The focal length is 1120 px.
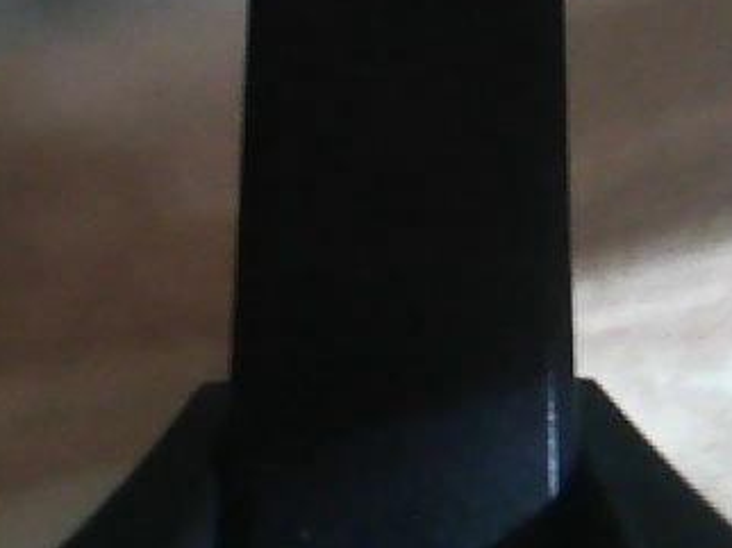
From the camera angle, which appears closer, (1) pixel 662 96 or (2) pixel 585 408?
(2) pixel 585 408

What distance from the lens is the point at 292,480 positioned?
0.093m

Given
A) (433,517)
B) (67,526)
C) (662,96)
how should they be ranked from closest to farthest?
(433,517), (67,526), (662,96)

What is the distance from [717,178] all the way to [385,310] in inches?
7.30

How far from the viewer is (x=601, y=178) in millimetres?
266

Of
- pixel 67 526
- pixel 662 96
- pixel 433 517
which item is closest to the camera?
pixel 433 517

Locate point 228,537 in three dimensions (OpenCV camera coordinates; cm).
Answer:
(-1.1, 2.0, 9.0)

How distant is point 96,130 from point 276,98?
0.650 feet

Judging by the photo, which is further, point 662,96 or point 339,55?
point 662,96

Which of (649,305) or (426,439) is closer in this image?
(426,439)

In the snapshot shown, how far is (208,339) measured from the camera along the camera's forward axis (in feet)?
0.794

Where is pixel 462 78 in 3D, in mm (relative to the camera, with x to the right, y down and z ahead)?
(9, -18, 100)

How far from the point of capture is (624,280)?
0.783 ft

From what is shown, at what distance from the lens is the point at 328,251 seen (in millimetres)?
97

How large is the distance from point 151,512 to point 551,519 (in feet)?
0.101

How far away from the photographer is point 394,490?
91 mm

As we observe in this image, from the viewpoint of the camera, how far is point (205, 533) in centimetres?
8.6

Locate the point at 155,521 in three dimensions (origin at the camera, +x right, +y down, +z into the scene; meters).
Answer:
(-0.015, 0.018, 0.084)

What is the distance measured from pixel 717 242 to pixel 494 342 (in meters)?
0.166

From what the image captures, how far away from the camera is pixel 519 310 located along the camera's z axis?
0.310 feet

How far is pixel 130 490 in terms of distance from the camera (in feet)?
0.292
